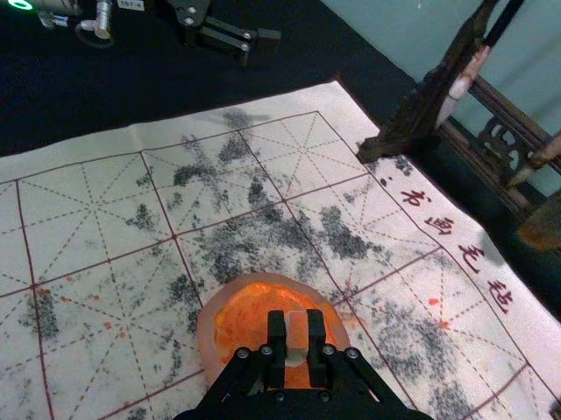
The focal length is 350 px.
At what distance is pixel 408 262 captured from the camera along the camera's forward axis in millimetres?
277

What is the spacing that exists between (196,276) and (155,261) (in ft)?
0.109

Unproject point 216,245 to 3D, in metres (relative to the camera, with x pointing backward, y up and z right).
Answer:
(-0.268, -0.027, -0.048)

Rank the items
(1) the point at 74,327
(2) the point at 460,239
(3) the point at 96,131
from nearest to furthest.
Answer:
(1) the point at 74,327, (2) the point at 460,239, (3) the point at 96,131

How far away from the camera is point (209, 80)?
0.389 metres

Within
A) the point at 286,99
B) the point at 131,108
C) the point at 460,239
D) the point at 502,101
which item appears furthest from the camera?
the point at 286,99

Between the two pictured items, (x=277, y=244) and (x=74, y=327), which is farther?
(x=277, y=244)

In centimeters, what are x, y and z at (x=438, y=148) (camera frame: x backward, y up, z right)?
(-37.1, 6.7, 17.3)

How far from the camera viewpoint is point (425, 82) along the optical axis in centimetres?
28.8

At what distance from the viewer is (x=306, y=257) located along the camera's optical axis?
273mm

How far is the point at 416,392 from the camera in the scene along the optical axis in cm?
22.3

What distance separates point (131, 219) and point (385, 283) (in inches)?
8.03

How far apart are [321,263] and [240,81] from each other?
0.240 m

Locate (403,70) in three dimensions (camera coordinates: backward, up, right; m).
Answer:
(-0.454, 0.185, 0.166)

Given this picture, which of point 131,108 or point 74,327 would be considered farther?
point 131,108

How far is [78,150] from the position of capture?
0.304m

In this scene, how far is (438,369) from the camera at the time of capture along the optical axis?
0.757 feet

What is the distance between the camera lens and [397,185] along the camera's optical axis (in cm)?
33.1

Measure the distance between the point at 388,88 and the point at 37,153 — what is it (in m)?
0.384

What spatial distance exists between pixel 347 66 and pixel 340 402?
42.4 cm

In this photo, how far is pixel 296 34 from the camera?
480 mm

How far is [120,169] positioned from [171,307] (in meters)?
0.136

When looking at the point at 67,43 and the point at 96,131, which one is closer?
the point at 96,131
